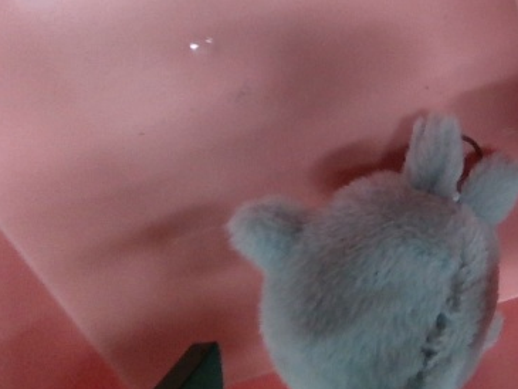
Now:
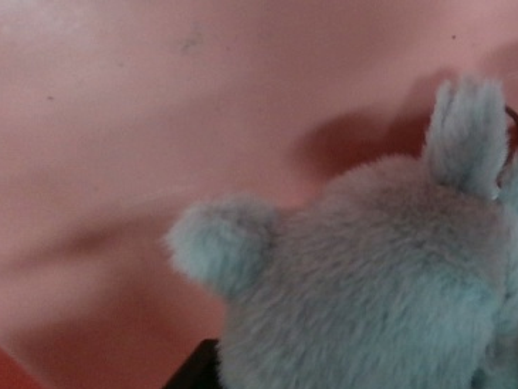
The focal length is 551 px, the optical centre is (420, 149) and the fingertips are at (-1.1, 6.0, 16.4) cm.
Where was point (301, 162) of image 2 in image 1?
[317, 177]
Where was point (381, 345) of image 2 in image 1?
[373, 293]
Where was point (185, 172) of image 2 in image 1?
[232, 187]
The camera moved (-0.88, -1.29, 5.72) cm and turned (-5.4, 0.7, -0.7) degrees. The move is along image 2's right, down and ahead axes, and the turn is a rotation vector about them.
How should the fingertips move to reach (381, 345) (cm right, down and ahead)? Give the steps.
Match in image 1: (373, 293)
Lens distortion: small
Without the rotation = (373, 293) rotated by (5.4, -0.7, 0.7) degrees = (366, 238)
Disparity in y = 238 − 345 = -107 px
Pixels from centre = 238 − 149 = 89 px
Depth = (focal length × move down − pixels from centre × move ahead) / disparity = (551 × (-1.29) − 89 × 5.72) / (-107) = (-710.79 − 509.08) / (-107) = -1219.87 / (-107) = 11.4 cm
Right of the camera = (x − centre x) × depth / focal length = (381 − 420) × 11.4 / 551 = -0.8 cm
Down from the camera = (y − centre y) × depth / focal length = (345 − 149) × 11.4 / 551 = 4.1 cm
From the fingertips = (right, down, depth) − fingertips = (-0.8, 4.1, 11.4) − (-1.1, 6.0, 16.4) = (0.3, -1.9, -5.0) cm
Between the fingers? no
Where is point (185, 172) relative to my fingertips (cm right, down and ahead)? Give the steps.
Match in image 1: (232, 187)
Lens distortion: small
Without the rotation = (232, 187) rotated by (5.4, -0.7, 0.7) degrees = (225, 133)
Disparity in x = 225 − 185 = 40 px
Pixels from centre = 225 − 420 = -195 px
Depth = (focal length × move right − pixels from centre × move ahead) / disparity = (551 × (-0.88) − (-195) × 5.72) / 40 = (-484.88 − (-1115.4)) / 40 = 630.52 / 40 = 15.8 cm
Right of the camera = (x − centre x) × depth / focal length = (185 − 420) × 15.8 / 551 = -6.7 cm
Down from the camera = (y − centre y) × depth / focal length = (172 − 149) × 15.8 / 551 = 0.7 cm
From the fingertips = (right, down, depth) − fingertips = (-6.7, 0.7, 15.8) − (-1.1, 6.0, 16.4) = (-5.6, -5.3, -0.6) cm
Between the fingers? no
